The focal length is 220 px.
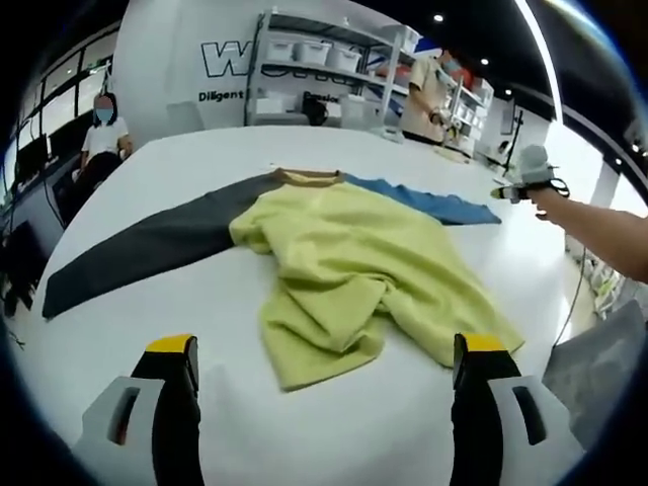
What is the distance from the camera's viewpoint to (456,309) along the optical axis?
190 millimetres

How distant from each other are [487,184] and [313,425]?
1.10 metres

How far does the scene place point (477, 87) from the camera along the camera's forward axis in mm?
2863

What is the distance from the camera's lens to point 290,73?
1.93 m

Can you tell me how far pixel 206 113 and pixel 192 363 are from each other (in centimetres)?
262.5

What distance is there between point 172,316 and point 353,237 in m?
0.22

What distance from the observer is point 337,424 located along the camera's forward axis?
10.5cm

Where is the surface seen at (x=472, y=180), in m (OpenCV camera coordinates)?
(0.611, -0.266, 0.744)

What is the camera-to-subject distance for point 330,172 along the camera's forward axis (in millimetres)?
421

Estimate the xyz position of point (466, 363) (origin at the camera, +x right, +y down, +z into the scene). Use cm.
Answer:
(6.0, 5.3, 6.9)

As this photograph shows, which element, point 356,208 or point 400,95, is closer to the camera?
point 356,208

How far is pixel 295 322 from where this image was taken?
159 millimetres

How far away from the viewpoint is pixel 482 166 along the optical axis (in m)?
1.35

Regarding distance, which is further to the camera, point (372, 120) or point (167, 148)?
point (372, 120)

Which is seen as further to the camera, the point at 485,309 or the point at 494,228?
the point at 494,228

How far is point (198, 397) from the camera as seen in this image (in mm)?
99

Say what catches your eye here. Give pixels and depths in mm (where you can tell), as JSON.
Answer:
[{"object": "blue sleeve", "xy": [430, 200], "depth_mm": 422}, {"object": "dark grey sleeve", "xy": [142, 243]}, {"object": "white table", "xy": [182, 152], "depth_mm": 481}, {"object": "brown collar", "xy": [307, 178], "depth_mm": 386}, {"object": "forearm", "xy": [597, 233]}]

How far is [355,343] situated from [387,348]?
3.0cm
